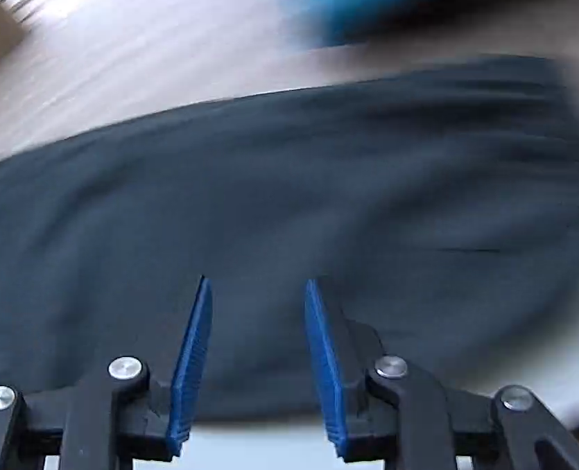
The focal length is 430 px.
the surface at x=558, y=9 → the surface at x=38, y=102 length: 57.2 centimetres
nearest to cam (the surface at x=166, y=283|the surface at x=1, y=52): The surface at x=166, y=283
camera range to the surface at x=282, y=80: 31.2 centimetres
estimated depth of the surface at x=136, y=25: 42.7 centimetres
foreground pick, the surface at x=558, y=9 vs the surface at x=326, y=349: The surface at x=326, y=349
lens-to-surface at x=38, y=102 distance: 46.2 centimetres
